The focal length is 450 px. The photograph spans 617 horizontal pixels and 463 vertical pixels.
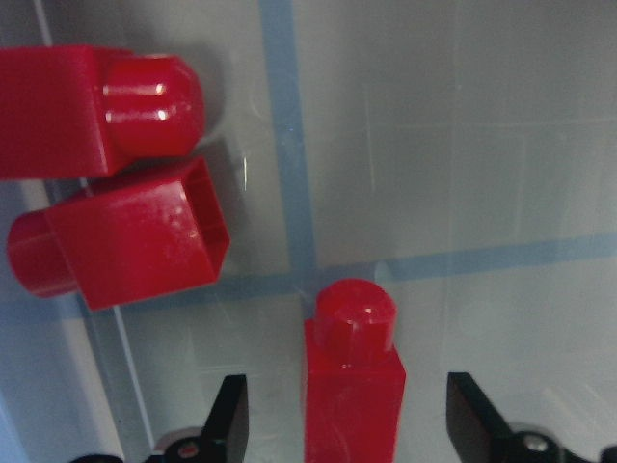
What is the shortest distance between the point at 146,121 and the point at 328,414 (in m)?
0.101

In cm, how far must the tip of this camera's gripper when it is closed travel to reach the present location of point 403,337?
3.5

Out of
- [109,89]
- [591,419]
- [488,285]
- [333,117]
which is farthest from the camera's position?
[591,419]

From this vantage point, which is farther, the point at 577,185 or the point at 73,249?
the point at 577,185

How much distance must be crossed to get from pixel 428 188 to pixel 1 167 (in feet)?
0.416

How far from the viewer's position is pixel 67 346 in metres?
0.162

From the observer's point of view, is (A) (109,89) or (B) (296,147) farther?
(B) (296,147)

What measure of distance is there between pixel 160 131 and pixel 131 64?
18 millimetres

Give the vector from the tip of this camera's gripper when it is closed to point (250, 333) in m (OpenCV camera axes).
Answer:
(-0.036, -0.019, 0.012)

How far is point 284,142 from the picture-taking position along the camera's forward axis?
5.83 inches

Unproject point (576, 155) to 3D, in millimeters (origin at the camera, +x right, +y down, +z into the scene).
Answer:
(94, -28, 158)

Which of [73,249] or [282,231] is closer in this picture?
[73,249]

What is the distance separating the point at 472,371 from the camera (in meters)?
0.187

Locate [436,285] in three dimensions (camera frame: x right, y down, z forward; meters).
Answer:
(0.048, 0.020, 0.172)

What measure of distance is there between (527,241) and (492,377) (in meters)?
0.062

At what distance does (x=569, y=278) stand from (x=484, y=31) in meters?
0.100

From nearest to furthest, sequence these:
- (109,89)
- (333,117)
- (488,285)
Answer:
(109,89), (333,117), (488,285)

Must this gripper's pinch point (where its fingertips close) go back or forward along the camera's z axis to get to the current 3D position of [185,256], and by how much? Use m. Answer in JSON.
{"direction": "back", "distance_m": 0.041}

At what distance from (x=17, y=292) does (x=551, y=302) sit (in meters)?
0.196

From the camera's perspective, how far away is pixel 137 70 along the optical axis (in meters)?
0.111

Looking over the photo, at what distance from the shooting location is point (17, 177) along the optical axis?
0.358 ft

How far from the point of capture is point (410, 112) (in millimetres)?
148

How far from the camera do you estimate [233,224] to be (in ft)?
0.513

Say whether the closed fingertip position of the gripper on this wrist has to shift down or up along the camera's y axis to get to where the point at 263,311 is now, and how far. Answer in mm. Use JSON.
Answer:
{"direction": "up", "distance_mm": 28}

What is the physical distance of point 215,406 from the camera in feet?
0.427

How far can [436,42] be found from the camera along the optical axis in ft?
0.464

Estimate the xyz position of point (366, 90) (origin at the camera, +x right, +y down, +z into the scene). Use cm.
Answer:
(1.8, -4.6, 14.5)
